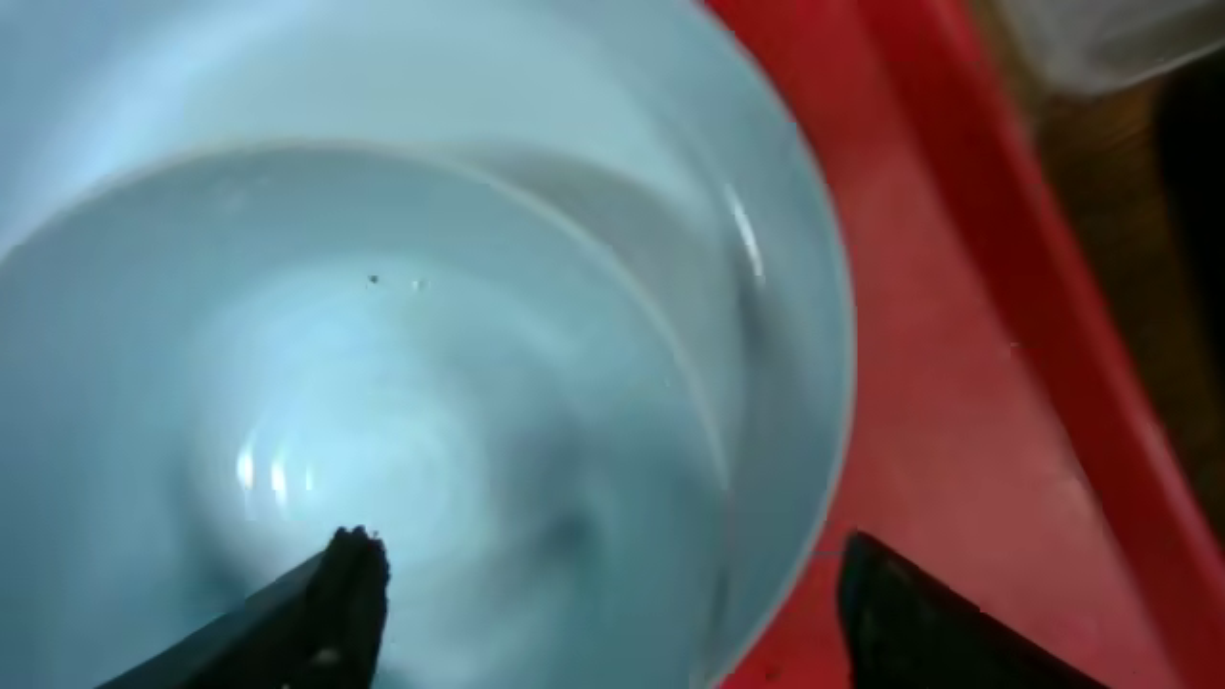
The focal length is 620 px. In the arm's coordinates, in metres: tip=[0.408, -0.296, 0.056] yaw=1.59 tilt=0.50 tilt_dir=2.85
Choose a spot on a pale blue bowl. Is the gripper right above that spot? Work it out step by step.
Pale blue bowl: pixel (423, 364)
Where the gripper would land: (574, 494)
Gap right in the picture: about -0.034 m
Gap up in the picture: about 0.031 m
Picture right, in the arm's axes = (cos(yaw), sin(yaw)) = (cos(1.59), sin(1.59)) = (-0.019, 1.000)
Picture up, in the arm's axes = (-sin(yaw), cos(yaw)) = (-1.000, -0.019)
Move = gap right * picture right + gap up * picture up = -0.034 * (-0.019, 1.000) + 0.031 * (-1.000, -0.019) = (-0.030, -0.035) m
New position = tip + move = (0.408, -0.296) + (-0.030, -0.035) = (0.378, -0.331) m
Distance to move = sqrt((-0.030)^2 + (-0.035)^2) = 0.046 m
Lined up (within 0.02 m)? 0.046 >= 0.02, so no
